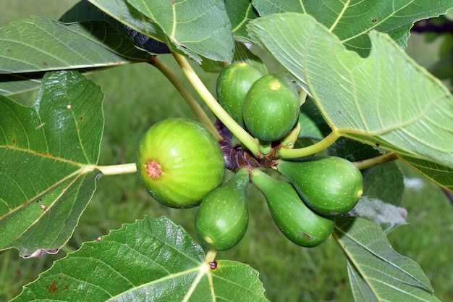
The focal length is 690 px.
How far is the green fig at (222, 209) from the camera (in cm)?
33.7
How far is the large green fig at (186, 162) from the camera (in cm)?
33.8
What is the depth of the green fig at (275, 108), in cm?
33.0
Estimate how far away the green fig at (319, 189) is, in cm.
33.2
